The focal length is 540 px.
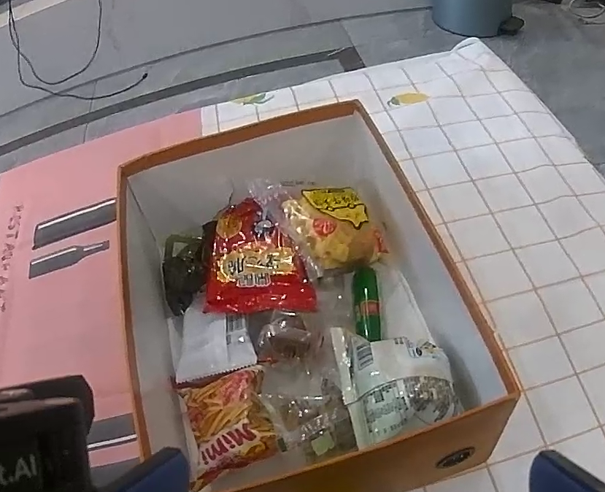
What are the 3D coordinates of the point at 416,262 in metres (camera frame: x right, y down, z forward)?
(0.086, 0.012, 0.412)

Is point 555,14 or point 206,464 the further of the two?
point 555,14

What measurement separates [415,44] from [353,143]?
1.15 m

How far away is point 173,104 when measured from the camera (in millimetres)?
1446

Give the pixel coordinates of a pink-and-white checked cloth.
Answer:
(552,213)

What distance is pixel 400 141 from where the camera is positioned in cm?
58.3

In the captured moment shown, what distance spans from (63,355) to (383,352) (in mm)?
296

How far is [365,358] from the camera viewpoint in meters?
0.35

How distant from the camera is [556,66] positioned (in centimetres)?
136.8

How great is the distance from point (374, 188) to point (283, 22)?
4.248 ft

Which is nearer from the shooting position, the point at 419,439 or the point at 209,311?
the point at 419,439

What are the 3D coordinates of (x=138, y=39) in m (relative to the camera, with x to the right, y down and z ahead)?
(-0.505, -0.637, 1.540)

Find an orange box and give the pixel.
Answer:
[487,337]

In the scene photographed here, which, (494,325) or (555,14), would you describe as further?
(555,14)

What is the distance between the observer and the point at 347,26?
1.60 metres

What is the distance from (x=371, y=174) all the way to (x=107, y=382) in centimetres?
29.1

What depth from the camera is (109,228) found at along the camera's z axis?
0.56 meters

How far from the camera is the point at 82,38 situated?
1484 millimetres

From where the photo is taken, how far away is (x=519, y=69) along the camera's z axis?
4.474 feet
